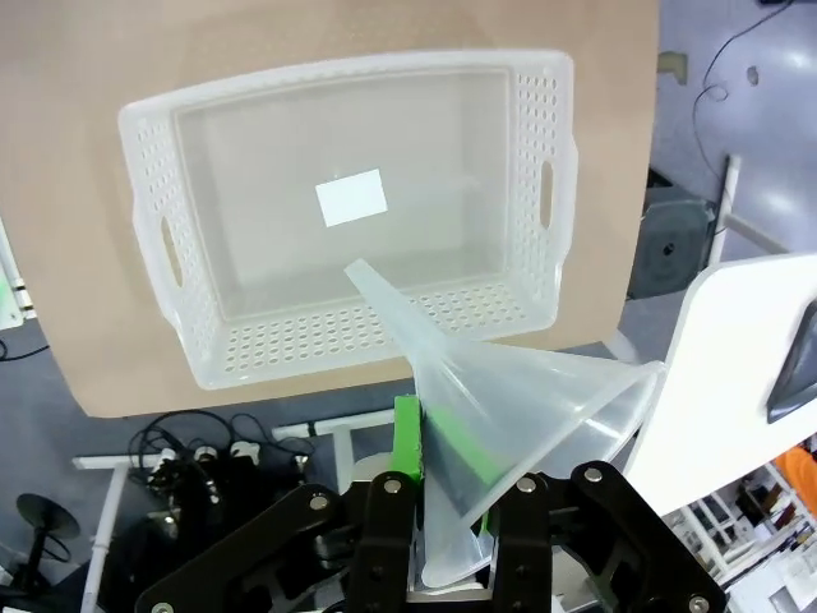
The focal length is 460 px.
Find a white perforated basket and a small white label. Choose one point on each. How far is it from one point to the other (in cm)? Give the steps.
White perforated basket: pixel (455, 139), depth ≈ 34.3 cm
Small white label: pixel (355, 197), depth ≈ 35.0 cm
Offset across the image ≈ 9.0 cm
Depth offset = 35.0 - 34.3 = 0.7 cm
Total distance = √(offset across the image² + depth offset²) = √(9.0² + 0.7²) = 9.0 cm
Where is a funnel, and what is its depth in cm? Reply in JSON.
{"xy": [508, 411], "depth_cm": 12.4}
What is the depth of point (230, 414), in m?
1.486
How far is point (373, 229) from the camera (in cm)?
36.7
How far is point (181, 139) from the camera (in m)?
0.297
